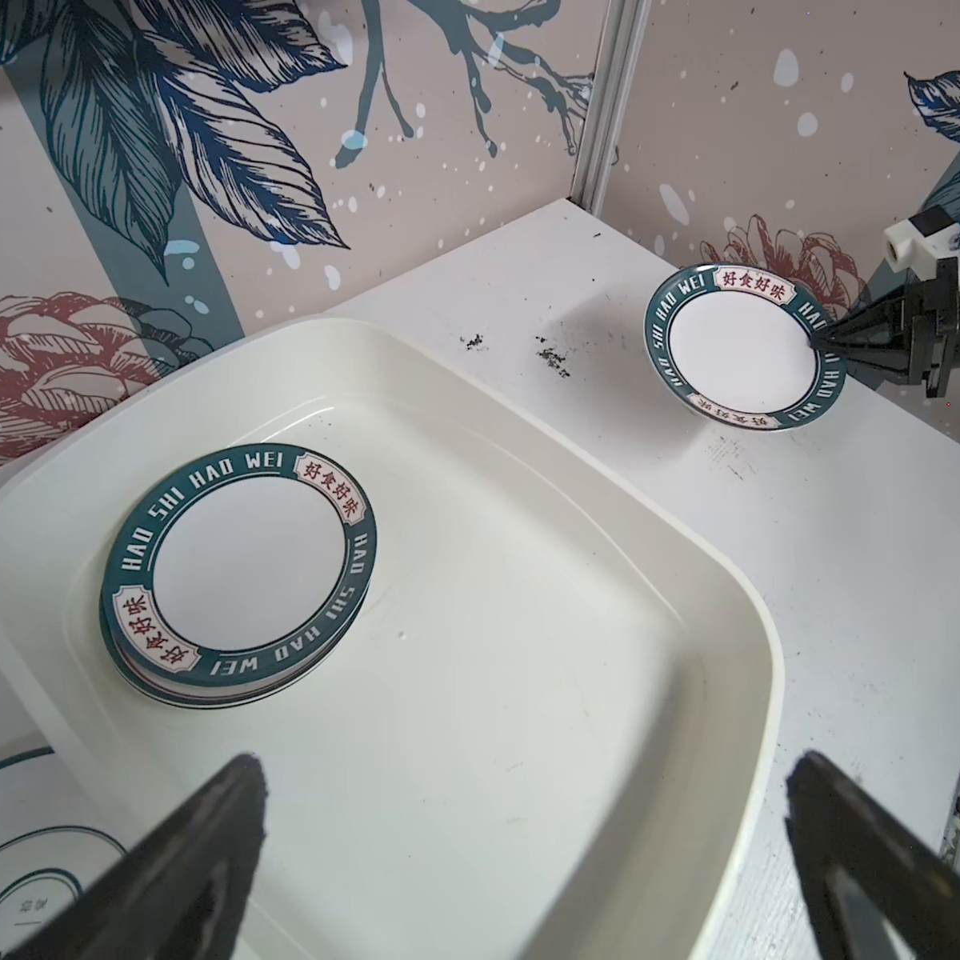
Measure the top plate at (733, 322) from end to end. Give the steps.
Actual span ≈ 18.1 cm
Edge pixels: (647, 314), (843, 380)
Apparent span = sqrt((843 - 647)^2 + (380 - 314)^2) = 207 px
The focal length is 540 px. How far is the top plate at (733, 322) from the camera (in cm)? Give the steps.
Distance from the camera = focal length * actual span / apparent span = 540 * 18.1 / 207 = 47.2 cm
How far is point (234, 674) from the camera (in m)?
0.353
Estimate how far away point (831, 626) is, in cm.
46.3
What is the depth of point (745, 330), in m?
0.505
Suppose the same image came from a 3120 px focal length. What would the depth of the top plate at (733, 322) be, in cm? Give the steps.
Distance from the camera = focal length * actual span / apparent span = 3120 * 18.1 / 207 = 272.8 cm
